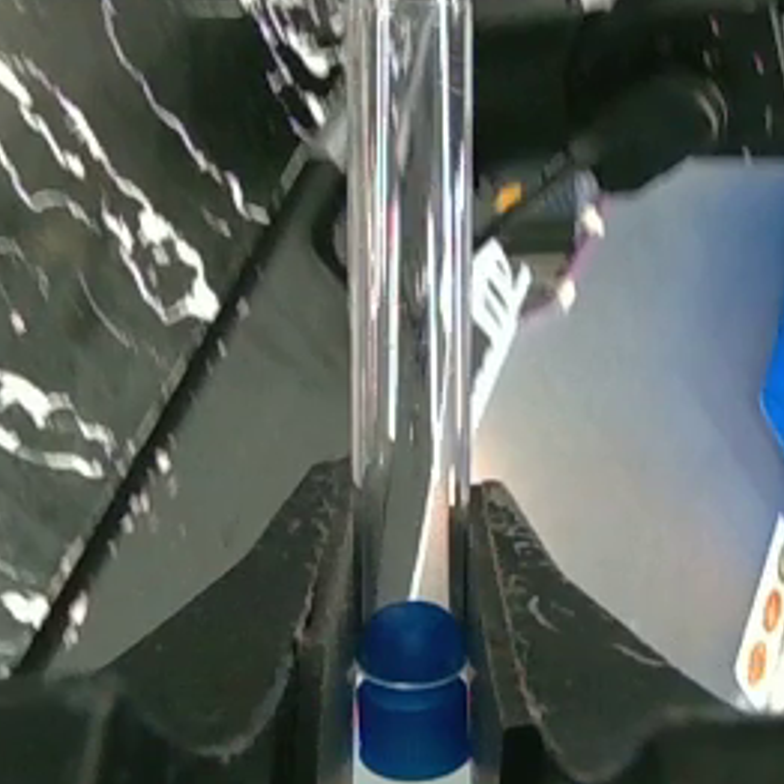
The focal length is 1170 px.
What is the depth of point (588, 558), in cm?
55.2
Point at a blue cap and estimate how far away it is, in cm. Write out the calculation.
Location: (414, 698)
Opposite edges: (412, 602), (412, 779)
Apparent size = 779 − 602 = 177 px
Actual size ≈ 1.8 cm
Distance from the camera = focal length × actual size / apparent size = 1170 × 1.8 / 177 = 11.9 cm
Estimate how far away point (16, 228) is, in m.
0.31
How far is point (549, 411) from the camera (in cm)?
52.2
